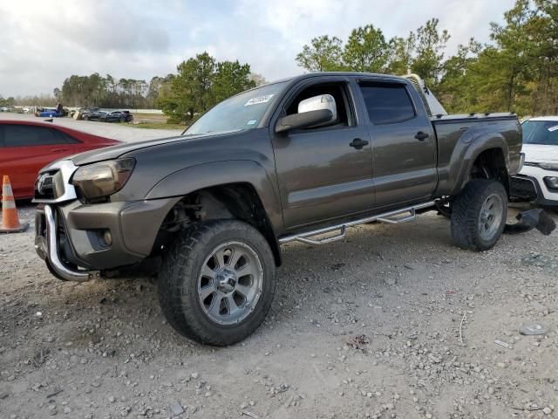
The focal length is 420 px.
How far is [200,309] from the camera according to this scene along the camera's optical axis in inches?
105

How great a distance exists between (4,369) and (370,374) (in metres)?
2.20

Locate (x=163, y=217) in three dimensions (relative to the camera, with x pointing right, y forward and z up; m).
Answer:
(-0.71, 2.57, -0.05)

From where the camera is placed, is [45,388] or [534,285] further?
[534,285]

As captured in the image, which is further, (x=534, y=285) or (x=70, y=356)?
(x=534, y=285)

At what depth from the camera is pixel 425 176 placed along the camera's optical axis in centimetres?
415

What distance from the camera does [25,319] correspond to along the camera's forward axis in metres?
3.11

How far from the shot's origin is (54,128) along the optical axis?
7.18 meters

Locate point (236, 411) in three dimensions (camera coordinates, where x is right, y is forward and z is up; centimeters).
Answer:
(-22, 222, -107)

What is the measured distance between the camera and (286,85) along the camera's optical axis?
11.2ft

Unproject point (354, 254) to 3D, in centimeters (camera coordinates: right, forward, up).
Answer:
(86, 477, -51)

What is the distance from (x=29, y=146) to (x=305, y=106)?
5.78 m

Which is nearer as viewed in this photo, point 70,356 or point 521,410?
point 521,410

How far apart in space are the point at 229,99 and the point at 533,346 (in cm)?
327

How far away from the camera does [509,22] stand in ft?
70.4

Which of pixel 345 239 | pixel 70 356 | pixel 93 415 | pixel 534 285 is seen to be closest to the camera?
pixel 93 415

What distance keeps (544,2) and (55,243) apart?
25546mm

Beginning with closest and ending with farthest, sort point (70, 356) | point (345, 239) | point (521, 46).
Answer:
1. point (70, 356)
2. point (345, 239)
3. point (521, 46)

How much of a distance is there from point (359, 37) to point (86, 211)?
86.2 feet

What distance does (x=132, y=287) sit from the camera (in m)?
3.71

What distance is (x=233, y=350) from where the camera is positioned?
9.18 feet

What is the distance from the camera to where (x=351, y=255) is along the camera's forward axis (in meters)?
4.74

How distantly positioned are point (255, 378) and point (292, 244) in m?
2.69
